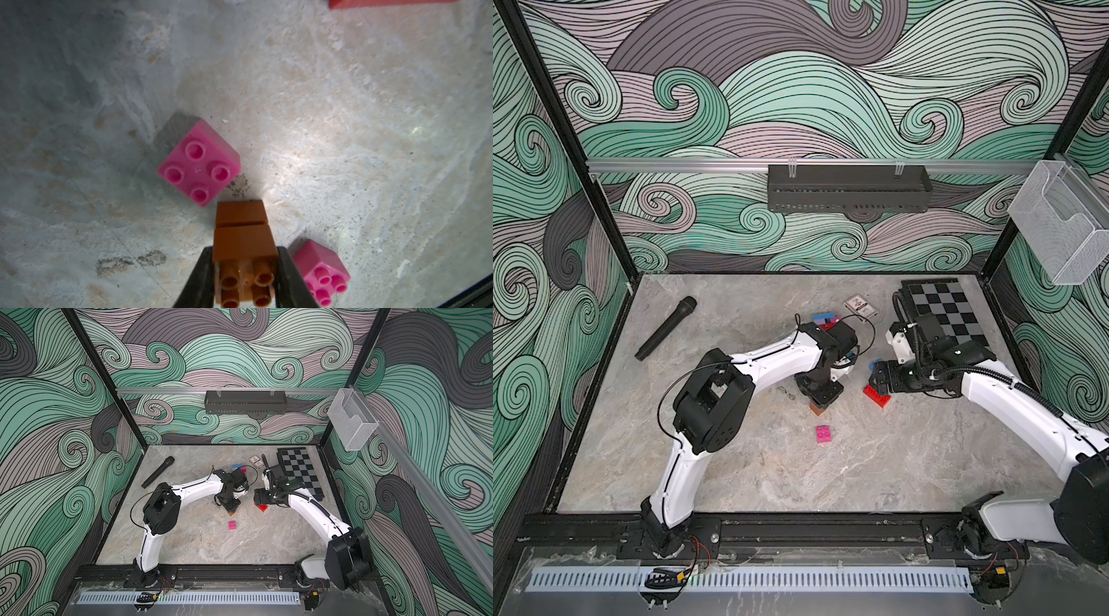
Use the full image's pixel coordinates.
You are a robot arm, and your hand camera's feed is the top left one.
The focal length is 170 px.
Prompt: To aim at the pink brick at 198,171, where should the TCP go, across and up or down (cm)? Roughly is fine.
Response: 2 cm to the left and 4 cm up.

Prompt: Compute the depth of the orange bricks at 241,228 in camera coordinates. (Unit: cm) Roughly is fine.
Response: The orange bricks at 241,228 sits about 9 cm away.

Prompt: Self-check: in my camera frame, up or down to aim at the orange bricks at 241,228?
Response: Up from the camera's view.

